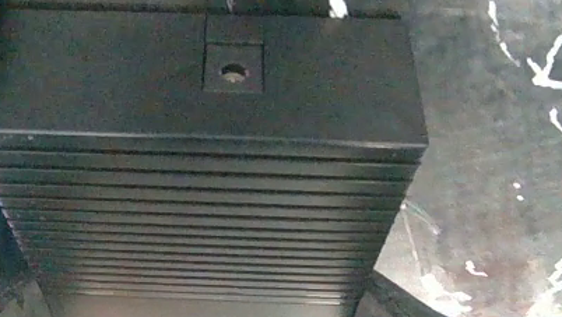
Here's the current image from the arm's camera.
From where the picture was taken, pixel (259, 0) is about 10 cm away.
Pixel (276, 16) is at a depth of 10 cm.
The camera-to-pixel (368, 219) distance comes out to 10 cm.
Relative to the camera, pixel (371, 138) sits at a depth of 9 cm.
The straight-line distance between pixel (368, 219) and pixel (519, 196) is 6 cm.
